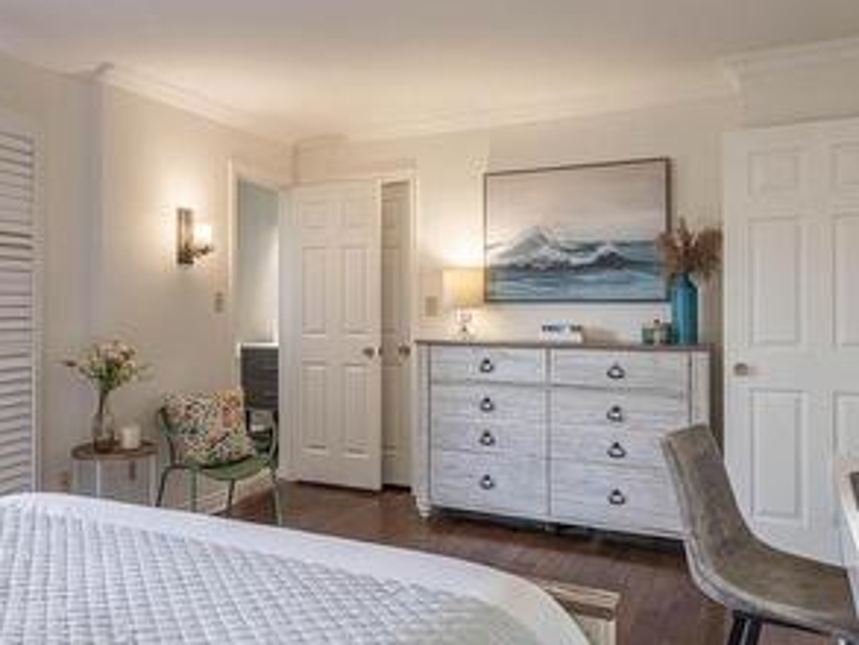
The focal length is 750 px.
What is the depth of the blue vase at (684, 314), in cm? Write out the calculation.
Endpoints: (684, 273), (684, 345)
Actual size ≈ 35.5 cm
Size in pixels = 345 - 273 = 72 px
Depth = focal length × actual size / size in pixels = 750 × 35.5 / 72 = 369.8 cm
